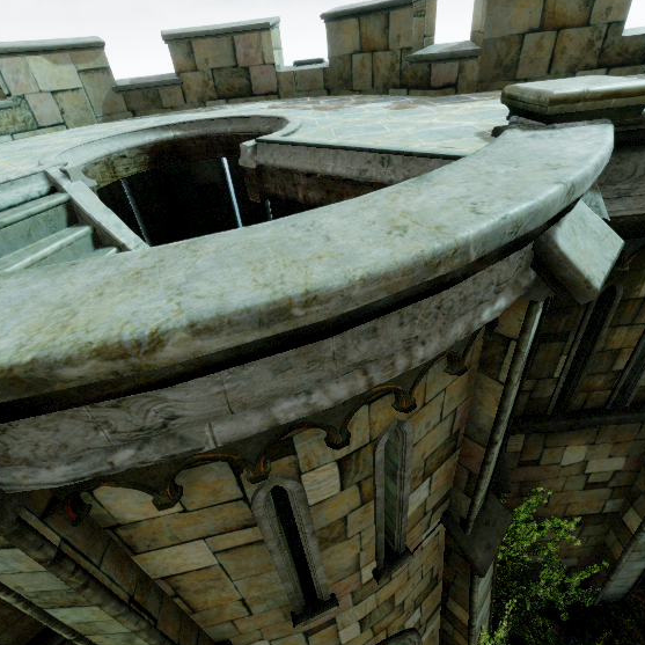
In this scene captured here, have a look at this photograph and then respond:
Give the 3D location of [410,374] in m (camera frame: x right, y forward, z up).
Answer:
(0.62, 2.58, -0.36)

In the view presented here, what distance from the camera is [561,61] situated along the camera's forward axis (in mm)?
6224

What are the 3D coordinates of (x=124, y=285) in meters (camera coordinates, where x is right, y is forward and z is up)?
(-0.85, 1.59, 0.16)

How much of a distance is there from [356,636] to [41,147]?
881cm

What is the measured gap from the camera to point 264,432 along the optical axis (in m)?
2.23

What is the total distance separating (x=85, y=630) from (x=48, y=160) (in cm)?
506

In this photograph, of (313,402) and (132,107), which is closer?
(313,402)

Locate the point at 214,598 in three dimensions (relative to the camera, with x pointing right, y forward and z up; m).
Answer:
(-1.01, 3.48, -2.59)

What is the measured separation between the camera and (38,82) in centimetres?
734

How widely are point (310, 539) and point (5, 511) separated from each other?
7.35 ft

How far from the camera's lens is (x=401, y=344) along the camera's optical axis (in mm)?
2065

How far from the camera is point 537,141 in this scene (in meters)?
2.85

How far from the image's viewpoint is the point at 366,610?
479 cm

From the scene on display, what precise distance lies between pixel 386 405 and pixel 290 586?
2.23 m

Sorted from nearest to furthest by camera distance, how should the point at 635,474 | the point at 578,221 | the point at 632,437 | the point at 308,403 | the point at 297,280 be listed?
the point at 297,280 → the point at 308,403 → the point at 578,221 → the point at 632,437 → the point at 635,474

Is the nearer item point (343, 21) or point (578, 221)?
point (578, 221)

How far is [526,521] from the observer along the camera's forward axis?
769 centimetres

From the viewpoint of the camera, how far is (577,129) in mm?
3063

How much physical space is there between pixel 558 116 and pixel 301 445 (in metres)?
3.52

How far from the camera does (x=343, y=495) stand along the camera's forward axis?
10.1 feet

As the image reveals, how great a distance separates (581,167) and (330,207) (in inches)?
62.4

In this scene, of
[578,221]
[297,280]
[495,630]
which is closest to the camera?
[297,280]

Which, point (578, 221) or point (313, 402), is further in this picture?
point (578, 221)
